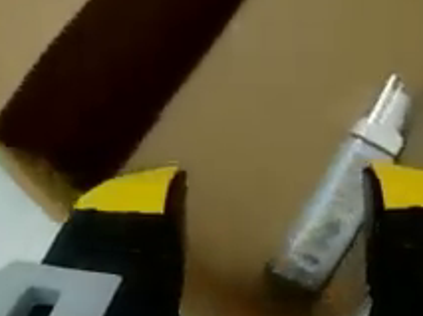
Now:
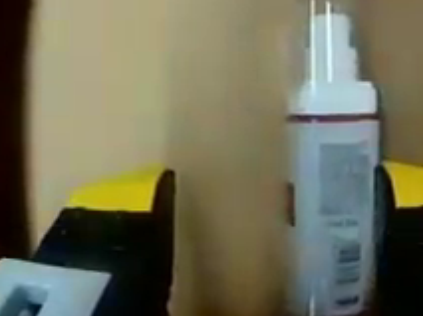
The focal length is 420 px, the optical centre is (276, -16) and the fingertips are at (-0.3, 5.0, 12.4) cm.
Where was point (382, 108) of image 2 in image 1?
[400, 155]
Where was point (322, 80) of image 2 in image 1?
[376, 120]
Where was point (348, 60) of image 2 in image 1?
[397, 119]
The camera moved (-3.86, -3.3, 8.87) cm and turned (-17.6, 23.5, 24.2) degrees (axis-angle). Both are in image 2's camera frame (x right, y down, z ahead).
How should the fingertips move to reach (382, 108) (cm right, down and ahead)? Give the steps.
Same point in image 1: (400, 155)
Lens distortion: too large to triangulate
Estimated depth ~ 13.5 cm
Right of the camera ~ 3.6 cm
Down from the camera ~ 4.2 cm
From the fingertips = (right, down, depth) - fingertips = (3.6, 4.2, 13.5) - (-0.3, 5.0, 12.4) = (3.9, -0.8, 1.1) cm
Between the fingers? maybe
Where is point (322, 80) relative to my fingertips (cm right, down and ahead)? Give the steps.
Same point in image 1: (376, 120)
Lens distortion: noticeable, but triangulation still works here
Corrected for the turn = (376, 120) rotated by (17.6, -23.5, -24.2) degrees = (222, -27)
Shift in y = -27 - 80 = -107 px
Pixels from centre = -27 - (-16) = -11 px
Depth = (focal length * move down - pixels from centre * move ahead) / shift = (420 * (-3.3) - (-11) * 8.87) / (-107) = (-1386 - (-97.57)) / (-107) = -1288.43 / (-107) = 12.0 cm
Right of the camera = (x - centre x) * depth / focal length = (322 - 276) * 12.0 / 420 = 1.3 cm
Down from the camera = (y - centre y) * depth / focal length = (80 - (-16)) * 12.0 / 420 = 2.7 cm
From the fingertips = (right, down, depth) - fingertips = (1.3, 2.7, 12.0) - (-0.3, 5.0, 12.4) = (1.6, -2.3, -0.4) cm
Between the fingers? no
